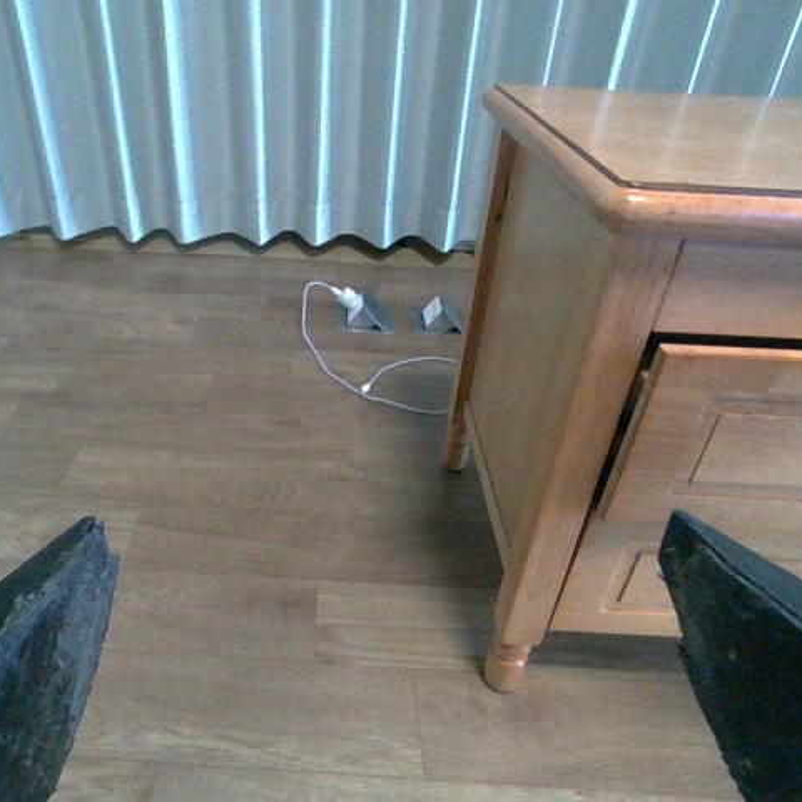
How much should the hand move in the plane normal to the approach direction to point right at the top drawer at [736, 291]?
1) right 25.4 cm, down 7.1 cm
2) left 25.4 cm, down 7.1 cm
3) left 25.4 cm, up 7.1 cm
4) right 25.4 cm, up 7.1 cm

1

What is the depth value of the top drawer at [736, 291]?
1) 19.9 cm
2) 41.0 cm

2

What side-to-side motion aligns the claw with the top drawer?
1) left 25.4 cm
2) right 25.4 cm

2

